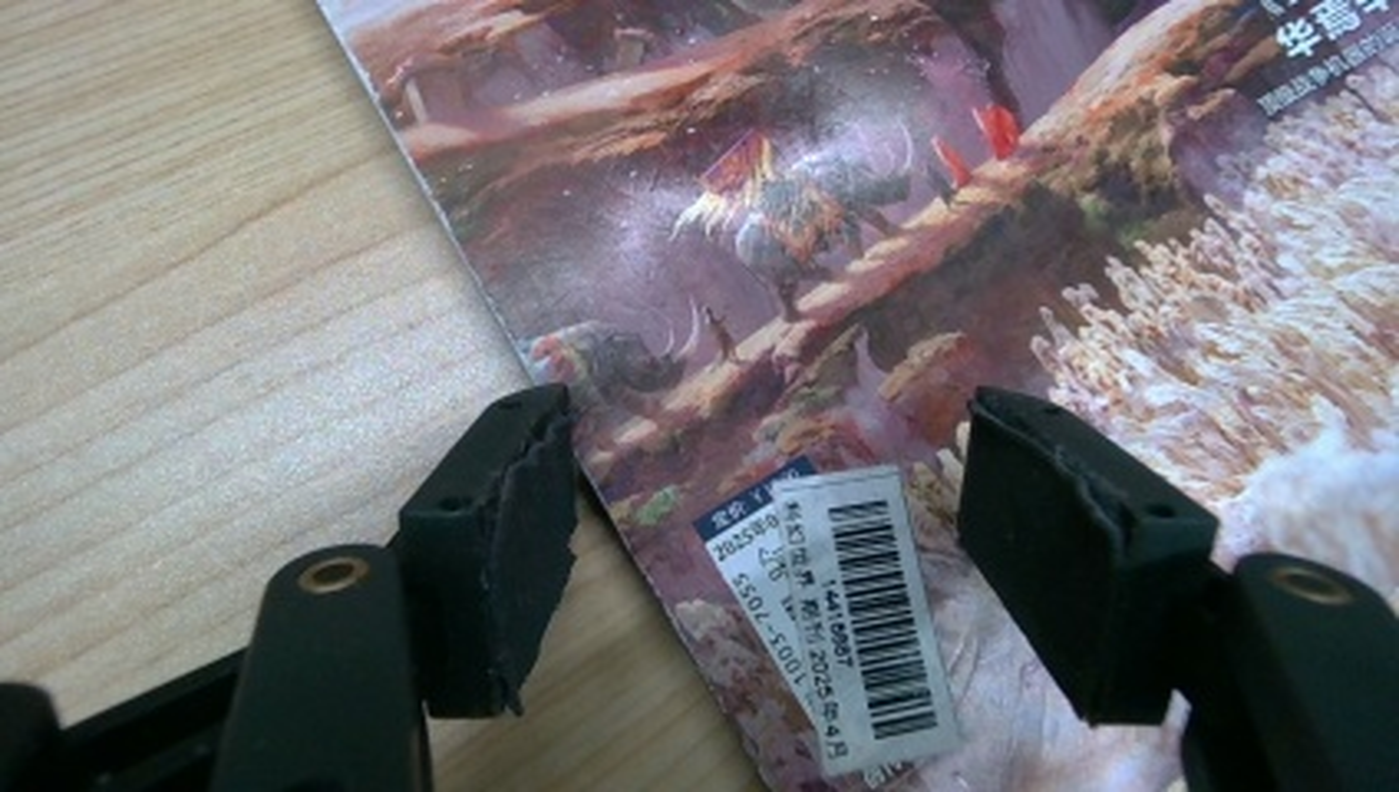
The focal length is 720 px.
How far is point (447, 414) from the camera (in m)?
0.109
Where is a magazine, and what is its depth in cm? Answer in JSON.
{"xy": [813, 212], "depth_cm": 11.0}
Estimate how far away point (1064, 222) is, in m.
0.116
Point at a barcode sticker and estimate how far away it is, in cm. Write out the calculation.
Pixel: (876, 678)
Endpoints: (798, 630), (924, 603)
Span in pixels = sqrt((924 - 798)^2 + (630 - 603)^2) = 129 px
Actual span ≈ 1.7 cm
Depth = focal length * actual span / span in pixels = 720 * 1.7 / 129 = 9.5 cm
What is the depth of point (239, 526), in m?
0.102
